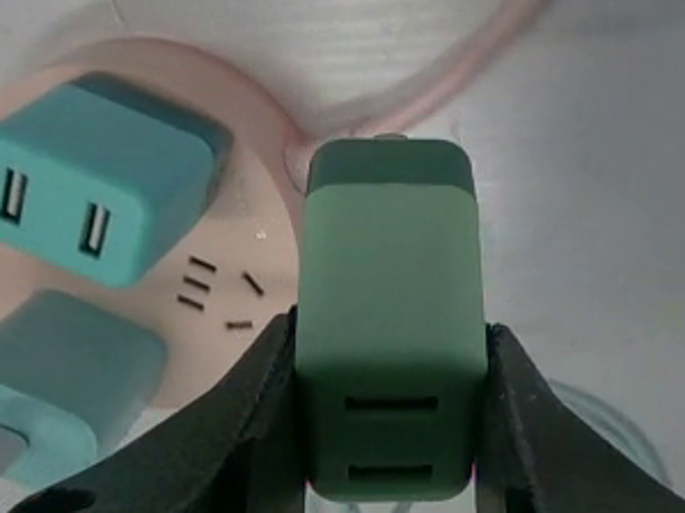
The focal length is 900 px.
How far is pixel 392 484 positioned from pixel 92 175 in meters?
0.095

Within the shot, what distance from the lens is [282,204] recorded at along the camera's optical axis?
0.231m

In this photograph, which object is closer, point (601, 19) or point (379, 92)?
point (601, 19)

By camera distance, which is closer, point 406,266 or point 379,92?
point 406,266

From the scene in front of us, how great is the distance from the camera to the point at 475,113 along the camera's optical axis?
23.7 centimetres

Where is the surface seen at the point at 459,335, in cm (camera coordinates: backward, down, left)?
(-12.1, 1.1, -1.6)

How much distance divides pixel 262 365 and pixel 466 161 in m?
0.048

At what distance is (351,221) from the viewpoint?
13.2 centimetres

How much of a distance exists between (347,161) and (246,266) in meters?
0.106

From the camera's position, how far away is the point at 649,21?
0.709ft

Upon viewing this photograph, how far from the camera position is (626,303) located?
24.9 cm

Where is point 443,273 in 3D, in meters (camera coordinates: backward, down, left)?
(-0.126, 0.002, -0.014)

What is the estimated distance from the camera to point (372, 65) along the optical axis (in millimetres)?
238

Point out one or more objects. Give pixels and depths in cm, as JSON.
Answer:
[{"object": "round pink socket hub", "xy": [250, 264], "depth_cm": 24.0}, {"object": "dark green plug block", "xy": [388, 255], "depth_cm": 12.8}]

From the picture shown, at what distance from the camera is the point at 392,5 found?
0.755ft

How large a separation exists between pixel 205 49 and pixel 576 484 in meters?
0.193

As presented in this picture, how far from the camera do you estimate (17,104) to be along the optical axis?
9.42 inches

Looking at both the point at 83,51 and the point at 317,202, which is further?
the point at 83,51
